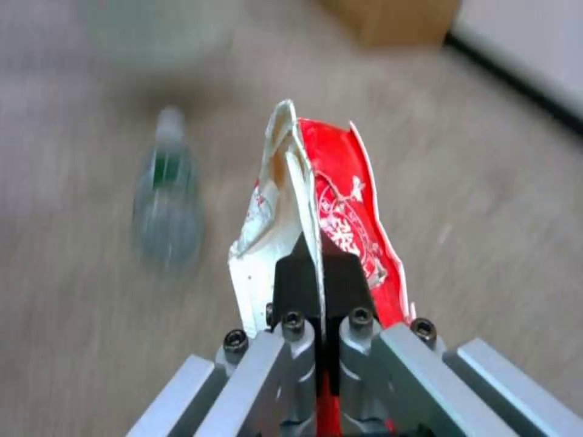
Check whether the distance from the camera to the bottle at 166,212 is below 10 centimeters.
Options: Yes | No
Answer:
No
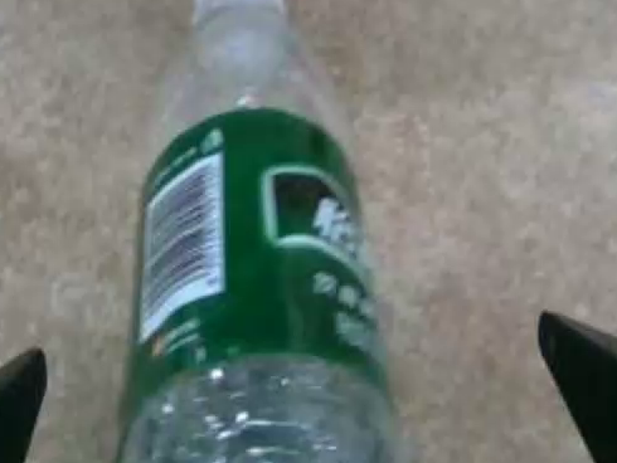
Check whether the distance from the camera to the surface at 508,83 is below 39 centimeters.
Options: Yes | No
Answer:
Yes
